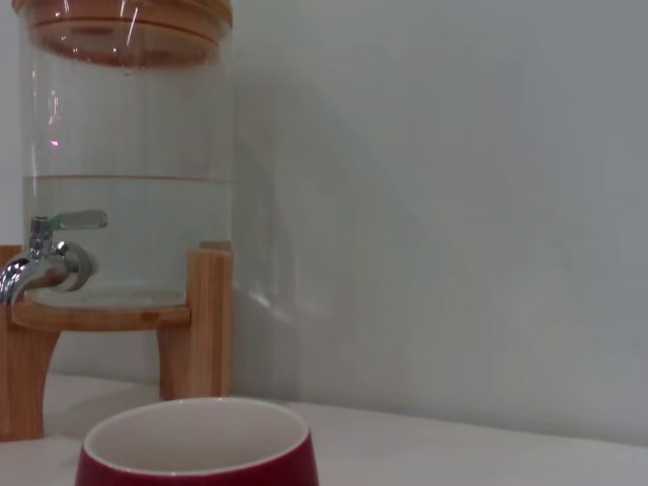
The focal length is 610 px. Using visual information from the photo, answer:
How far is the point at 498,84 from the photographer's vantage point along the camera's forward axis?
0.48 meters

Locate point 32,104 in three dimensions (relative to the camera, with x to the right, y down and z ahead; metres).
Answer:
(-0.205, -0.097, 0.426)

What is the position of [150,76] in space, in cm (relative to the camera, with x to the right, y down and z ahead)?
(-12.4, -11.5, 42.2)

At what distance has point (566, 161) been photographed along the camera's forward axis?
0.47 meters

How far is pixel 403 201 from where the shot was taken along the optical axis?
0.51 m

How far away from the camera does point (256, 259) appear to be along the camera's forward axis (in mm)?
553

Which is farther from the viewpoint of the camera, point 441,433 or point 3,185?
point 3,185

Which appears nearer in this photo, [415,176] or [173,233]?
[173,233]

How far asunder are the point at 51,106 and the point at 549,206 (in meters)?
0.37

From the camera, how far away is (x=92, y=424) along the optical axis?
487 mm

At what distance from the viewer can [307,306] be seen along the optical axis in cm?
54.2

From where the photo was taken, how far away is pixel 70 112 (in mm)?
416

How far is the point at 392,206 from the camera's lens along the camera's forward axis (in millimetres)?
510

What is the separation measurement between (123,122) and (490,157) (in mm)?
274

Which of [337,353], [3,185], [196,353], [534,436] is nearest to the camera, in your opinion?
[196,353]

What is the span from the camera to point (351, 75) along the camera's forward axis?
1.679 ft

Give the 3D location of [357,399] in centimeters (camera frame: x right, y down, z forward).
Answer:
(2.3, 13.5, 53.5)

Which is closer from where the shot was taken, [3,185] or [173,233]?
[173,233]

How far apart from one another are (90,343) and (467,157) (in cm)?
41.7

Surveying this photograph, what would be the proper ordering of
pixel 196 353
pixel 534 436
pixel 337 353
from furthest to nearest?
1. pixel 337 353
2. pixel 534 436
3. pixel 196 353

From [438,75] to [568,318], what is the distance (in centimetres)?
21.5

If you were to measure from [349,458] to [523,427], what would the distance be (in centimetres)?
15.6

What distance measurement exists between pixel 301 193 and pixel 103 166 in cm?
17.4
